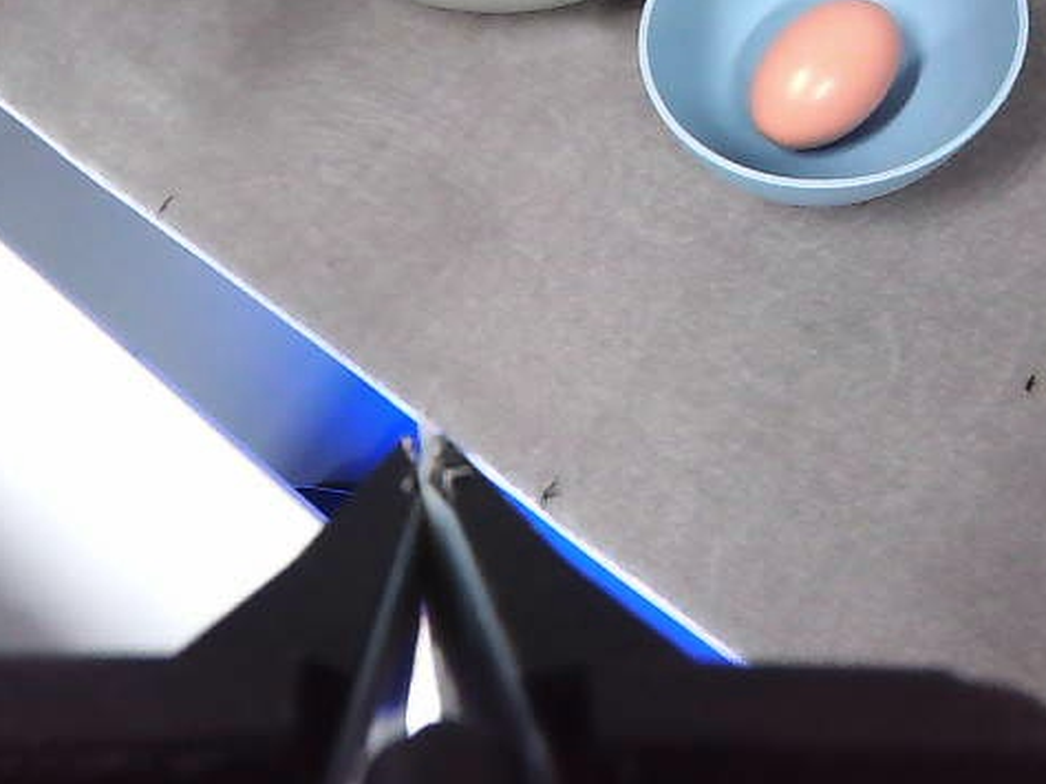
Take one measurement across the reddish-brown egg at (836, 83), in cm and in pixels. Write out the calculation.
Real span ≈ 4.3 cm
Edge pixels: (782, 29), (870, 116)
Span in pixels = sqrt((870 - 782)^2 + (116 - 29)^2) = 124 px
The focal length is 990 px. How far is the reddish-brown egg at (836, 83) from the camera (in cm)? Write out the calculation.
Depth = focal length * real span / span in pixels = 990 * 4.3 / 124 = 34.3 cm
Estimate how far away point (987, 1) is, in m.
0.332
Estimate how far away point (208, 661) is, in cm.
5.9
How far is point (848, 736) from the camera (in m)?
0.054
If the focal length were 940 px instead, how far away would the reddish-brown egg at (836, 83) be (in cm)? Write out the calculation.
Depth = focal length * real span / span in pixels = 940 * 4.3 / 124 = 32.6 cm
